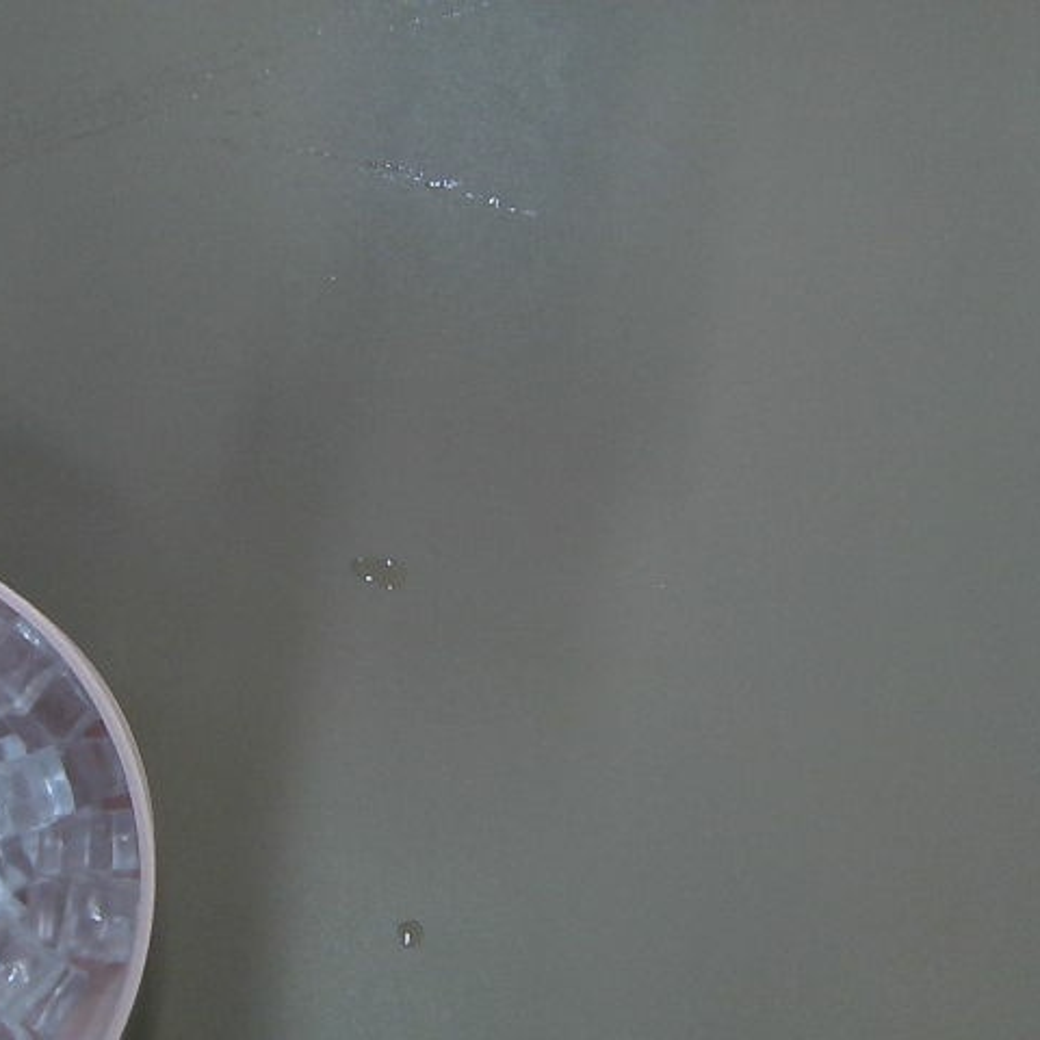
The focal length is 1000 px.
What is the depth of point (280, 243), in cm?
39.0
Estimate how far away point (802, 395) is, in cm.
39.6
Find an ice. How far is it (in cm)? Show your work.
Position in the image: (27, 791)
Edges: (15, 759), (36, 827)
Size in pixels = sqrt((36 - 15)^2 + (827 - 759)^2) = 71 px
Real size ≈ 2.2 cm
Depth = focal length * real size / size in pixels = 1000 * 2.2 / 71 = 31.0 cm
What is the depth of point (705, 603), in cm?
38.7
